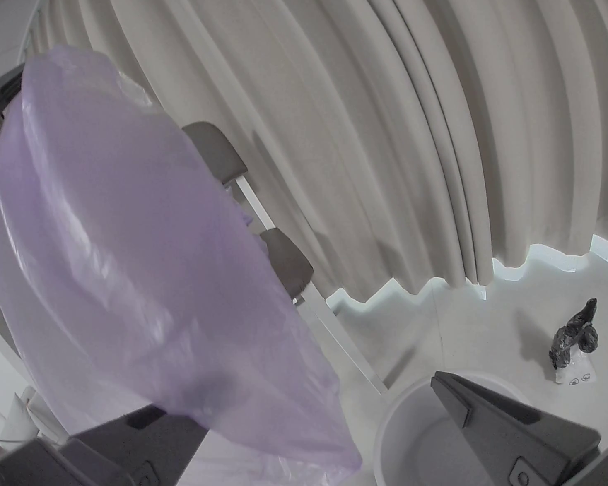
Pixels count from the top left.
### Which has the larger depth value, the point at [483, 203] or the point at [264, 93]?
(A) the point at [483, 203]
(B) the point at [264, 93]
B

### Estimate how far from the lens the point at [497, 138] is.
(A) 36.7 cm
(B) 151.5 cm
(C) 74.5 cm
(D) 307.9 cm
A

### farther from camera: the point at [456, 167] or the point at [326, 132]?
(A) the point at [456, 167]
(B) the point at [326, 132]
B

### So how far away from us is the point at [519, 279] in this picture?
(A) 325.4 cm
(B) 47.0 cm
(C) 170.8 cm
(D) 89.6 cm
B

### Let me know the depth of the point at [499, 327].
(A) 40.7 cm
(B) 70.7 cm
A

